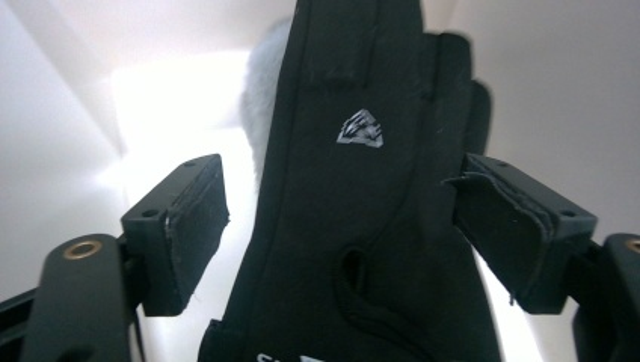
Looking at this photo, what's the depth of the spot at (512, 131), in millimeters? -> Its depth is about 230 millimeters.
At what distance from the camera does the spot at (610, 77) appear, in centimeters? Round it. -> It's 25 centimeters away.
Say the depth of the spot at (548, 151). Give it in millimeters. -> About 229 millimeters.
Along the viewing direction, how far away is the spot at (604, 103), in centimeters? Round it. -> The camera is 25 centimeters from the spot at (604, 103).
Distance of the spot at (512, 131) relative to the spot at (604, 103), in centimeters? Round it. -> The distance is about 8 centimeters.
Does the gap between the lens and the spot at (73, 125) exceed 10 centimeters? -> Yes
